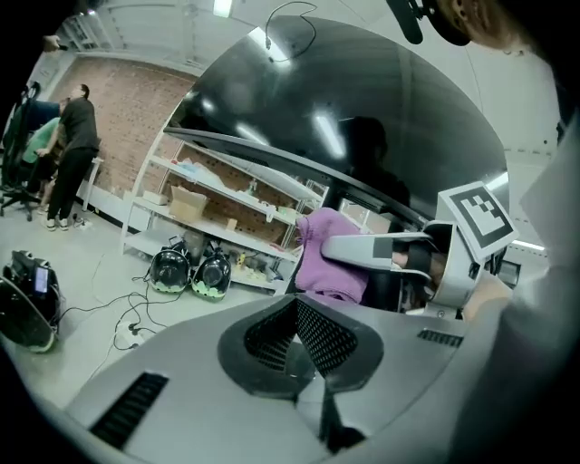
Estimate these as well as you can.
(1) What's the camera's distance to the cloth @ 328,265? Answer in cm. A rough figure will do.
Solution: 14cm
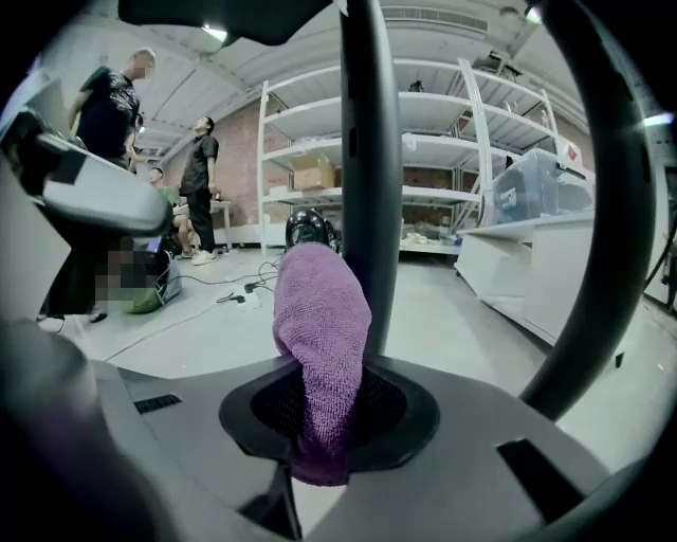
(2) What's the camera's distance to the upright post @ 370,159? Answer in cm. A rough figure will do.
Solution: 10cm
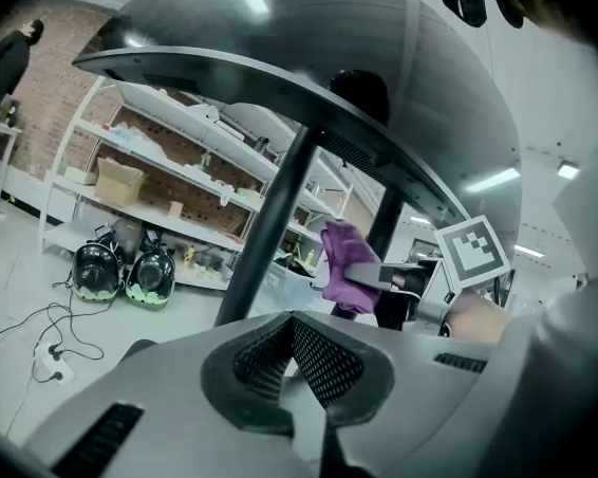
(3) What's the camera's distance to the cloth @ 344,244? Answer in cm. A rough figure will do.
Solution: 23cm
